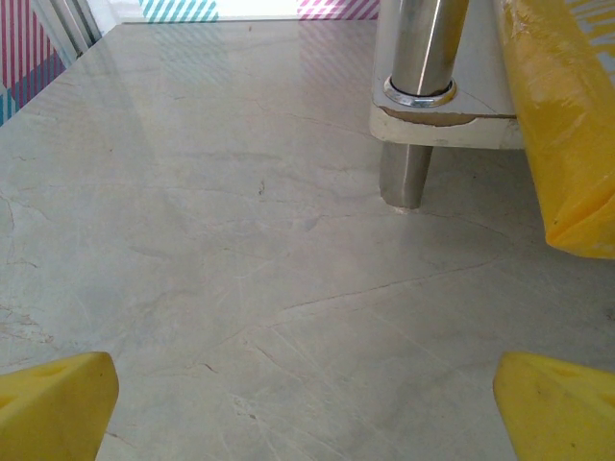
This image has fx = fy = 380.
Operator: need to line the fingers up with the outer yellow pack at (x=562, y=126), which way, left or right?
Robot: Going by the photo, right.
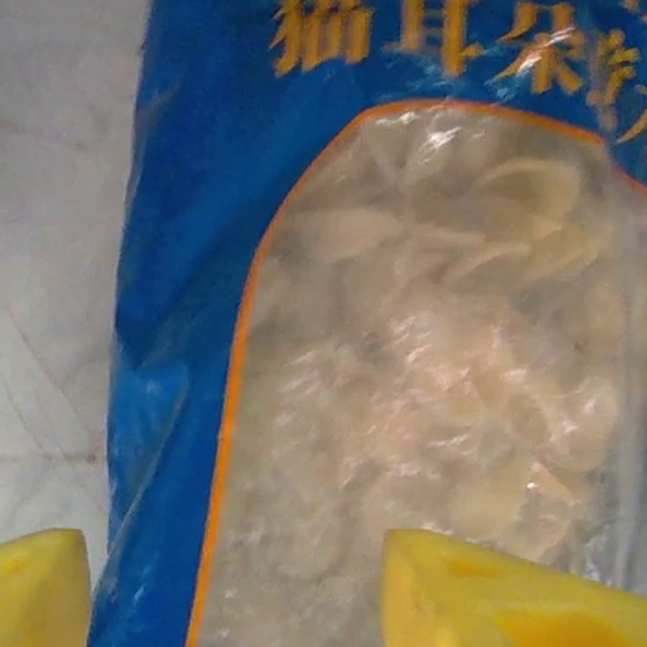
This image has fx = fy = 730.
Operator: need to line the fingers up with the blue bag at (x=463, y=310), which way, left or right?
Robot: Going by the photo, right.
